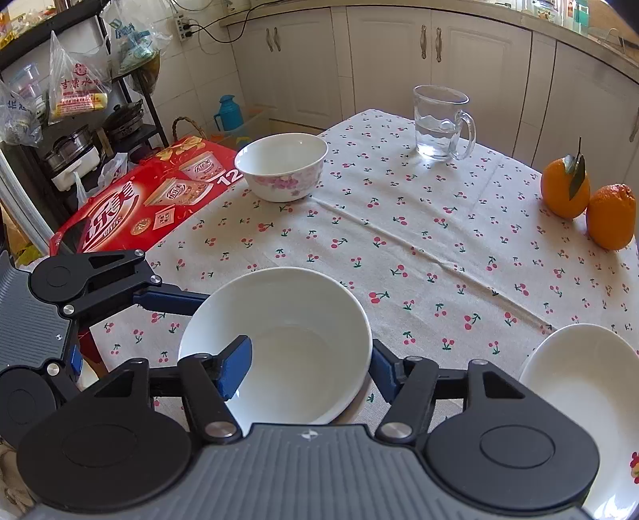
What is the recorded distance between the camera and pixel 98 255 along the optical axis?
0.164 meters

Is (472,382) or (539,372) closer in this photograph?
(472,382)

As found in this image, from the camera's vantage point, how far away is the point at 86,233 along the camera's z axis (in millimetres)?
439

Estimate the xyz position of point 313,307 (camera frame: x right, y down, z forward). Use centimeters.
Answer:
(0.2, 1.8, 16.5)

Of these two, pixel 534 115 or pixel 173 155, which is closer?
pixel 173 155

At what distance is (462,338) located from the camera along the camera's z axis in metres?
0.218

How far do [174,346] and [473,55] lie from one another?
1.169 meters

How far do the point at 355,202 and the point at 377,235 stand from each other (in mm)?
58

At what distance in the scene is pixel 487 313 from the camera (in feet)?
0.750

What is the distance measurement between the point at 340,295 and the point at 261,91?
180.5 centimetres

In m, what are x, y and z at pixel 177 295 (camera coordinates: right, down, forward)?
(-0.080, 0.012, 0.169)

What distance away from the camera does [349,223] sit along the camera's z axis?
0.317 metres

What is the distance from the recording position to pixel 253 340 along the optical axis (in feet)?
0.566

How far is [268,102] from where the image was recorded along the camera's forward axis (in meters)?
1.581

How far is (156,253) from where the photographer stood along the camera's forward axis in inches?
12.94

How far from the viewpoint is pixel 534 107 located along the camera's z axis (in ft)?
2.208

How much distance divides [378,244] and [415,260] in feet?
0.135

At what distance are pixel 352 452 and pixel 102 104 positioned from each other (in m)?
1.280

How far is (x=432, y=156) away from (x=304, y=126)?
53.17 inches

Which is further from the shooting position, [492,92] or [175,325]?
[492,92]

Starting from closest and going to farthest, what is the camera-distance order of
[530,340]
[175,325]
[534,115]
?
[530,340], [175,325], [534,115]

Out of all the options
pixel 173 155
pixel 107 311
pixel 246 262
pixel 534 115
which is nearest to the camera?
pixel 107 311

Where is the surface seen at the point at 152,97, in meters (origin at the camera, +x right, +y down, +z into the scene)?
(-0.849, -0.958, 1.240)
